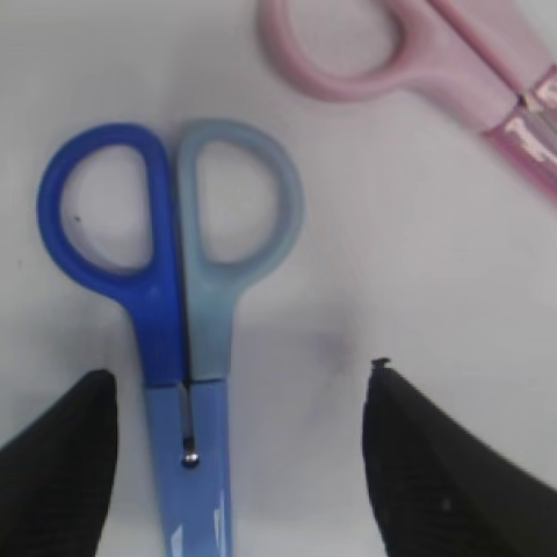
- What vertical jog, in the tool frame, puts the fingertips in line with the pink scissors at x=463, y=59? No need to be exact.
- 7 centimetres up
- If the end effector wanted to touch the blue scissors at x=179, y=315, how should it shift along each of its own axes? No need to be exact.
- 1 centimetre left, 2 centimetres up and 1 centimetre forward
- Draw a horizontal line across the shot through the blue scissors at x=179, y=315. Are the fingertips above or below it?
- below
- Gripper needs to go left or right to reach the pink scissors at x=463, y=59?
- right
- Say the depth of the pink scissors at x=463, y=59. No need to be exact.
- approx. 11 centimetres
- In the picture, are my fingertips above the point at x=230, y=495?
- yes
